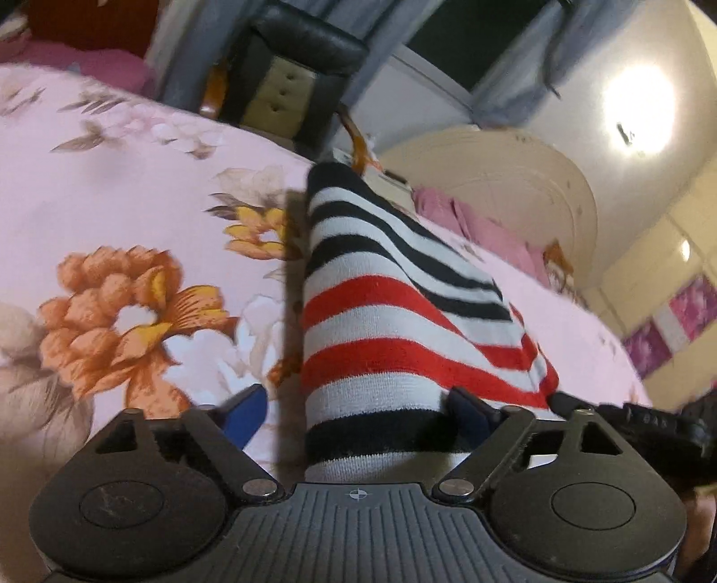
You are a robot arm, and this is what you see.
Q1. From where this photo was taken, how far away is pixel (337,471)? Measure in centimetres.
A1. Approximately 10.9 cm.

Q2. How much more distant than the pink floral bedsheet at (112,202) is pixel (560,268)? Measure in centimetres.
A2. Approximately 189.2 cm.

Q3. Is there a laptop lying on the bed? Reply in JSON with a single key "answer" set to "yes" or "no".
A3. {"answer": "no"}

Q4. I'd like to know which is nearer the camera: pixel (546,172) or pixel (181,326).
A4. Pixel (181,326) is in front.

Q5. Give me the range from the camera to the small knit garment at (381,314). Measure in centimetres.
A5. Its depth is about 15.3 cm.

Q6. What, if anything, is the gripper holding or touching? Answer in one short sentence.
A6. The gripper appears to be holding or touching a striped knit fabric item.

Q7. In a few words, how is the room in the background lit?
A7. By a bright, glaring light

